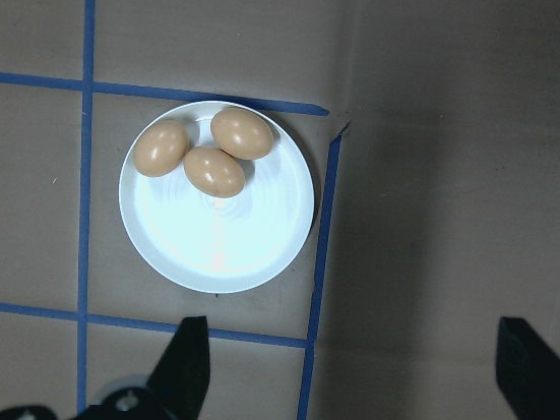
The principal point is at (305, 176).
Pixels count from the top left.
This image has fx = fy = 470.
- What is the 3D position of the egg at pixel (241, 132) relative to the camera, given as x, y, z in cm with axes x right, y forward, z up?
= (-5.5, 40.4, 3.8)
